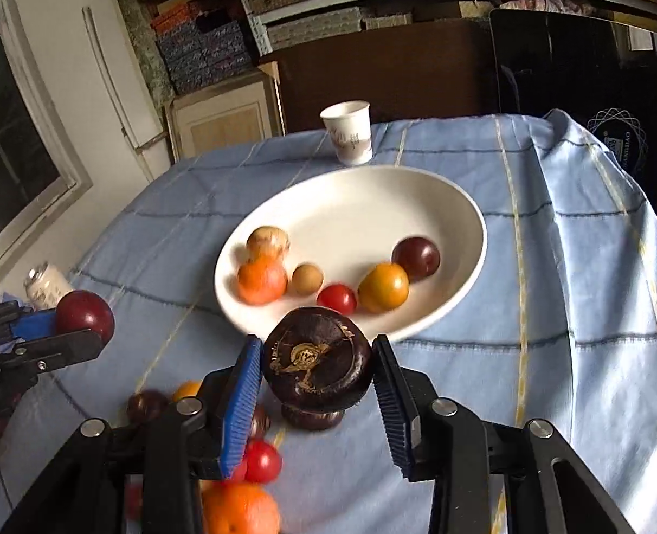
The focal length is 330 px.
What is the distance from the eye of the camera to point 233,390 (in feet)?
0.285

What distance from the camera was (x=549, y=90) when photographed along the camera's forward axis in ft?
2.721

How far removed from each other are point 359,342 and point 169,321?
282 millimetres

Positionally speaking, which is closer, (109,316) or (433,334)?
(109,316)

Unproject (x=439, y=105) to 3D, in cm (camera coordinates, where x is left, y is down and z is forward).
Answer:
(-42.3, -60.5, 111.0)

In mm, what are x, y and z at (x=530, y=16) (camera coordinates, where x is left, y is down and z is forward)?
(-660, -796, 694)

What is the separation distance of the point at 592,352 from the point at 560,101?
1084 mm

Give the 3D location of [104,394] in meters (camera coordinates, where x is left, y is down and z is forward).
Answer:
(0.229, 0.133, 0.270)

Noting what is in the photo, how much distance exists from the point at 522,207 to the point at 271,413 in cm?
32.5

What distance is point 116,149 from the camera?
1.272 meters

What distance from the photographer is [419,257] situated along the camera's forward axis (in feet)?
0.838

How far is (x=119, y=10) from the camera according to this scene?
1016mm

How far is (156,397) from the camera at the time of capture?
0.237m

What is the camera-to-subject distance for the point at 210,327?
0.307 m

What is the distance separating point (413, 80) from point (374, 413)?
3.973 ft

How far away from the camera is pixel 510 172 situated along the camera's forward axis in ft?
1.246

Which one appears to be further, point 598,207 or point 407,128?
point 407,128

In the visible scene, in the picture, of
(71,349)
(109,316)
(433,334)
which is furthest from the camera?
(433,334)

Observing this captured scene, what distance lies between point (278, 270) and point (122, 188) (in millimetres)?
1453

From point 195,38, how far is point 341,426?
1.732 m

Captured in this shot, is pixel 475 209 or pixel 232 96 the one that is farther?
pixel 232 96

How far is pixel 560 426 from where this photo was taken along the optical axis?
0.151 metres

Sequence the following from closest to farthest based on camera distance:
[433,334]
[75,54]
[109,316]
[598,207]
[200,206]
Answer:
[109,316], [433,334], [598,207], [200,206], [75,54]
